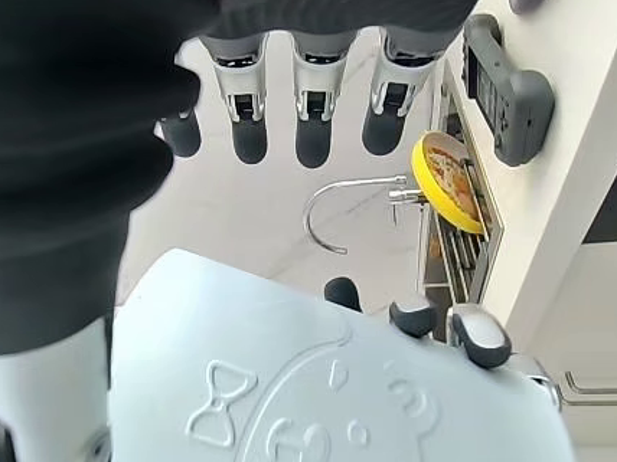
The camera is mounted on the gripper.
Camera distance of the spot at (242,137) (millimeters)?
183 mm
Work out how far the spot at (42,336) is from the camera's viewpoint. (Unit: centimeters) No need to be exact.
6 cm
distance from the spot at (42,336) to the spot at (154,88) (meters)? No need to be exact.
0.04 m
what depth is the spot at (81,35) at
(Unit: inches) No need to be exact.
2 in
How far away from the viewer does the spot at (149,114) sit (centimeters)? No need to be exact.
6 cm
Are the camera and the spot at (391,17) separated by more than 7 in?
no
